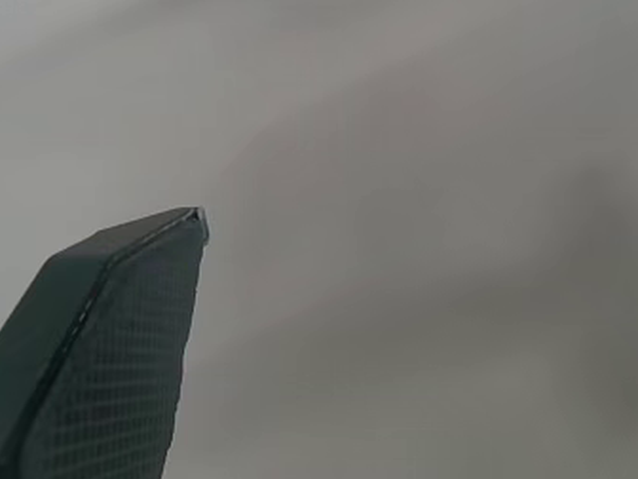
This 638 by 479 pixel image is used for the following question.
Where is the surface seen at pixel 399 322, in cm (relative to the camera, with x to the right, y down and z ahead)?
(1.4, 1.4, 13.2)

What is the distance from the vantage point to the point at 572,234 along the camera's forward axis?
0.443 ft

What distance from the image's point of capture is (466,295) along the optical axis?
134 mm

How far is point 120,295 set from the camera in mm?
76

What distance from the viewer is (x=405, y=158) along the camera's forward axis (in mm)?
149

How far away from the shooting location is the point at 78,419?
0.222 feet

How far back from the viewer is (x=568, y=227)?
0.136 metres

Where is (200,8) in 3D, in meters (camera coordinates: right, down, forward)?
(-0.027, -0.054, 0.176)

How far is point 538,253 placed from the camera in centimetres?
13.5

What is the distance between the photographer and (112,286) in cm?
7.4

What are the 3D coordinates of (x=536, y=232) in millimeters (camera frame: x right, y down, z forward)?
(41, -1, 137)

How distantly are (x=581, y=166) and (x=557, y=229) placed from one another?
0.049 ft

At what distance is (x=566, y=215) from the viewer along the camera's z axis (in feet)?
0.449
